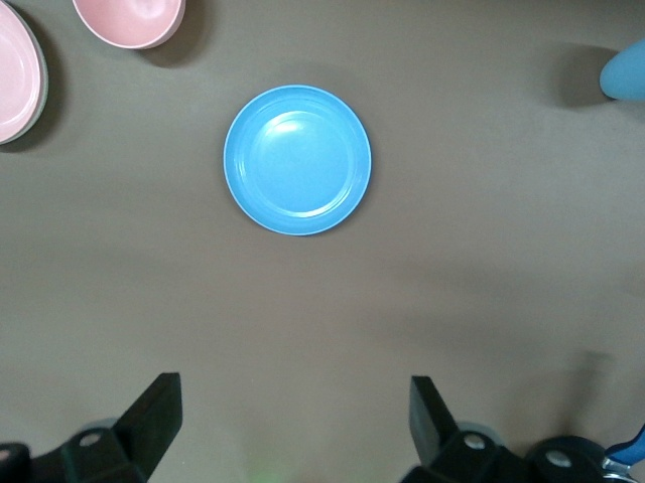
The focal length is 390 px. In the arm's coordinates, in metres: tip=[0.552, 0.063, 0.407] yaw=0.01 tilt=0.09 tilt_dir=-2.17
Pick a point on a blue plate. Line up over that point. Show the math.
Blue plate: pixel (296, 148)
Where the gripper would land: (329, 230)
Gap right in the image: about -0.044 m
Gap up in the image: about 0.115 m
Image right, in the arm's axes = (cos(yaw), sin(yaw)) = (cos(0.01), sin(0.01)) = (1.000, 0.010)
Image up, in the arm's axes = (-sin(yaw), cos(yaw)) = (-0.010, 1.000)
Move = gap right * image right + gap up * image up = -0.044 * (1.000, 0.010) + 0.115 * (-0.010, 1.000) = (-0.045, 0.115) m
Target = tip + move = (0.552, 0.063) + (-0.045, 0.115) = (0.507, 0.178) m
Length of the move = sqrt((-0.045)^2 + 0.115^2) = 0.123 m
Lined up before the move (within 0.02 m)? 0.123 >= 0.02, so no
